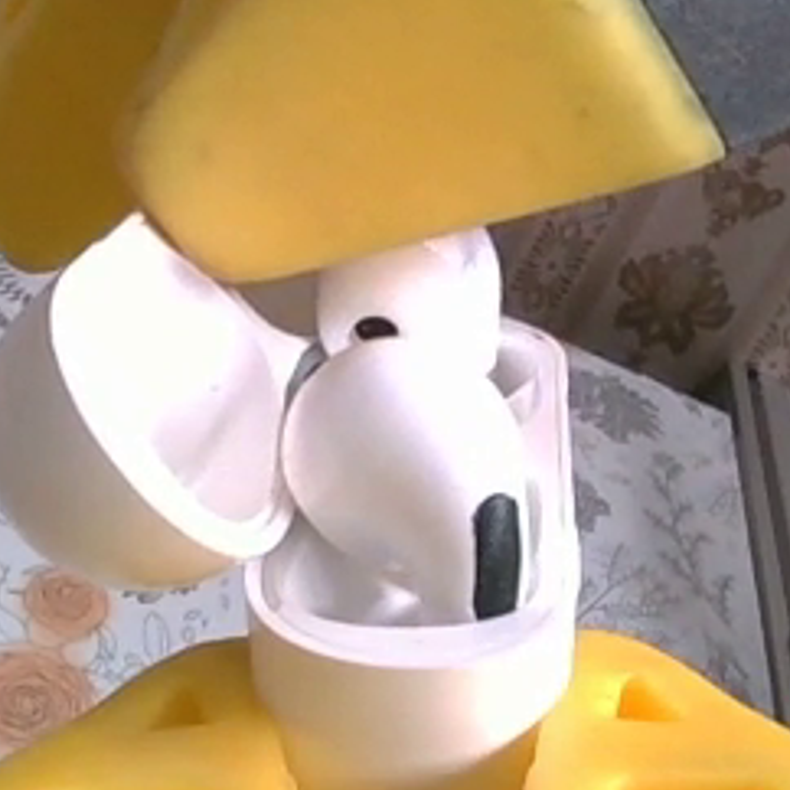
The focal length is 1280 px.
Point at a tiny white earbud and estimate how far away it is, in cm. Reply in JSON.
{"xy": [406, 445], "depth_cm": 7.9}
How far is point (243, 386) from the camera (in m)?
0.09
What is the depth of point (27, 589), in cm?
39.8
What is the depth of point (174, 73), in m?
0.09
